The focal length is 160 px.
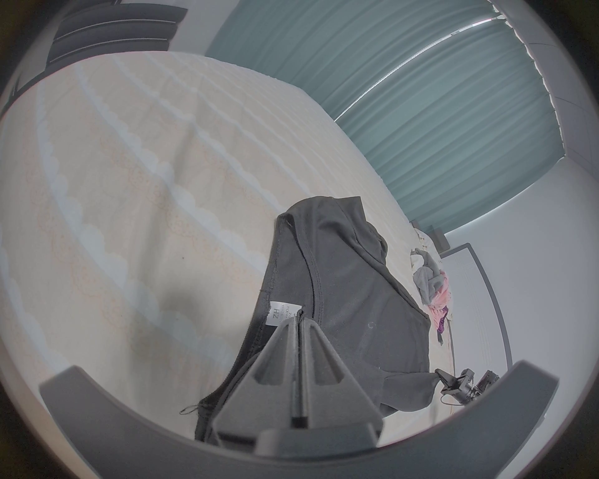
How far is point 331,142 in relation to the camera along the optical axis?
53.0cm

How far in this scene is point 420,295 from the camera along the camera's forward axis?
1.655 ft

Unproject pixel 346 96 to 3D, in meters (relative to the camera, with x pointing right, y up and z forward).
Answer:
(0.396, 1.194, 1.049)

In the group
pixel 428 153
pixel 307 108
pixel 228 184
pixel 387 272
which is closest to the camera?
pixel 228 184

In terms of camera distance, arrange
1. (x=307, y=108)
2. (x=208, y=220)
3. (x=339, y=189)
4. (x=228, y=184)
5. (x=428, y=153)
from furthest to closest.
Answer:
(x=428, y=153), (x=307, y=108), (x=339, y=189), (x=228, y=184), (x=208, y=220)

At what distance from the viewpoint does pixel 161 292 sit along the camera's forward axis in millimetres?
81

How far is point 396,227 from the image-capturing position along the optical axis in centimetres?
65.0

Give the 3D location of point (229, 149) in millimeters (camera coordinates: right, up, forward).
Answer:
(-85, 110, 175)

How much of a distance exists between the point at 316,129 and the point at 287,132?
0.247m

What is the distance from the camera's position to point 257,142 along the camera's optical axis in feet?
0.722

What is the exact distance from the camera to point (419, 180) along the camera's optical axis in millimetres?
1274

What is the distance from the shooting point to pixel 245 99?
26.8cm

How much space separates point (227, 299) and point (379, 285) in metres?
0.269

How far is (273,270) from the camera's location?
0.480 ft

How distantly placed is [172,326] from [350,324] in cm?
18.5

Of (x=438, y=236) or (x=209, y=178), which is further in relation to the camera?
(x=438, y=236)

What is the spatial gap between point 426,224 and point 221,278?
2.097 meters

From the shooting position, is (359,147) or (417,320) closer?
(417,320)

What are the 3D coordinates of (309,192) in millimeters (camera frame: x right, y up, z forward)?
(16, 75, 253)

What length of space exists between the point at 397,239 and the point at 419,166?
117.5cm

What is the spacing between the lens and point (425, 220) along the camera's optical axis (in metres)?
1.530

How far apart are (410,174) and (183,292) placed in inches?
69.04

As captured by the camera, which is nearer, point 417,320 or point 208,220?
point 208,220
